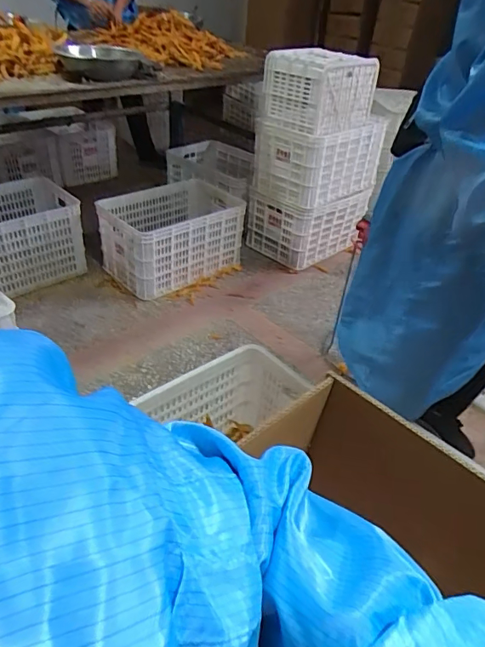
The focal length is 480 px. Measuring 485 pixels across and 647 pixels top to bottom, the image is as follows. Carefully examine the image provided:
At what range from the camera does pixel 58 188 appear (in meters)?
1.780

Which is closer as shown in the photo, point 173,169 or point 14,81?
point 14,81

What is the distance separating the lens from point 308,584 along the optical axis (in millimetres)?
290

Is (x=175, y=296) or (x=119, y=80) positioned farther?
(x=175, y=296)

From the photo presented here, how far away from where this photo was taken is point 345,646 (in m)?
0.269

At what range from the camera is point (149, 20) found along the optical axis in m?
1.918

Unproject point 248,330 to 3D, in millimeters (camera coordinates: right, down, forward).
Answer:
(19, 25, 1676)

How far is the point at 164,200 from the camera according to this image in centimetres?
201.9

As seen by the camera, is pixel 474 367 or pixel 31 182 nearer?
pixel 474 367

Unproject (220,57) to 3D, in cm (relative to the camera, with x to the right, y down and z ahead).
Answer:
(-8.7, -106.9, 191.2)

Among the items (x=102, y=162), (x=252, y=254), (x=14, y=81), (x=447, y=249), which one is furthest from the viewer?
(x=102, y=162)

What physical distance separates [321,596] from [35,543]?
18.7 cm

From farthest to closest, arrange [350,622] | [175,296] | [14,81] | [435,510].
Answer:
[175,296] > [14,81] > [435,510] > [350,622]

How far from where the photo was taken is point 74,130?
244.3 centimetres

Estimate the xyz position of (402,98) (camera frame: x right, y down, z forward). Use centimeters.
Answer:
(74.9, -105.7, 223.3)

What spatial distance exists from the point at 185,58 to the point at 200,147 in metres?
0.664

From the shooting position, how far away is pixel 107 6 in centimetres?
204.7

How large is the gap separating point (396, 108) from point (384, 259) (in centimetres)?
155.1

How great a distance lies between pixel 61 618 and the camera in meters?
0.165

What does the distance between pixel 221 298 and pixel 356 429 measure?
1.290 metres

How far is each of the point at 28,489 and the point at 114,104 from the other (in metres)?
2.727

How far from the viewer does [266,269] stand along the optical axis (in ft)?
6.622

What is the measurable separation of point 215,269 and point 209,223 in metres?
0.213
